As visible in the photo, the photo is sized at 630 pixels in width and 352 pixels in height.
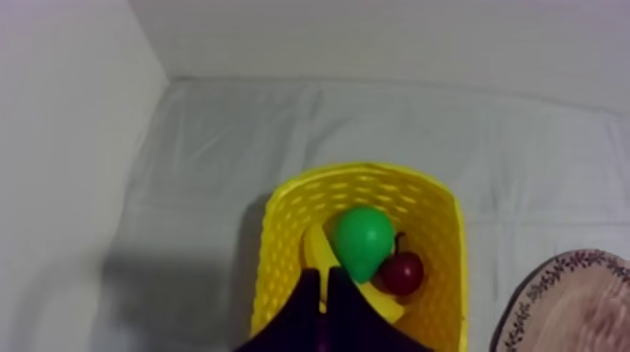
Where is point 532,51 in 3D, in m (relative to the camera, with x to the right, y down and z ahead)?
(0.328, -0.193, 0.448)

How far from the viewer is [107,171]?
1.441 ft

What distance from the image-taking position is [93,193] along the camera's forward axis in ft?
1.34

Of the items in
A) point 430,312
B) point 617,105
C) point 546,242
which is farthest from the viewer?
point 617,105

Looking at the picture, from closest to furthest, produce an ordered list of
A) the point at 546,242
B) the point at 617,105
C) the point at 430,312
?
the point at 430,312 < the point at 546,242 < the point at 617,105

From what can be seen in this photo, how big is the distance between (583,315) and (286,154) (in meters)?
0.48

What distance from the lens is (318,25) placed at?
472mm

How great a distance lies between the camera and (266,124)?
0.53 meters

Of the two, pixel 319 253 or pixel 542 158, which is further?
pixel 542 158

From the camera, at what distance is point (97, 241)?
417 mm

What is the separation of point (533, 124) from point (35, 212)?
2.284ft

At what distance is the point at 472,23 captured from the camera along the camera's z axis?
1.418 feet

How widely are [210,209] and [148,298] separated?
148 mm

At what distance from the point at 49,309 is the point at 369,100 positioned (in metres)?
0.52

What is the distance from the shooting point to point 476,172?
0.47 meters

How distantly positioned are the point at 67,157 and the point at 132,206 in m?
0.14

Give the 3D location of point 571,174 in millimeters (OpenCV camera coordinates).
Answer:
(401, -7, 463)

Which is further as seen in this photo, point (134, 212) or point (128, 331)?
point (134, 212)

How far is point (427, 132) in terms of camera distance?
510mm

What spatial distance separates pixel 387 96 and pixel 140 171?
0.40 meters

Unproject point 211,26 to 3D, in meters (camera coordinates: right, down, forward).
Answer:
(-0.152, -0.225, 0.484)

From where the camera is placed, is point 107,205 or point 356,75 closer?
point 107,205

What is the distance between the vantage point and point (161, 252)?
446 millimetres
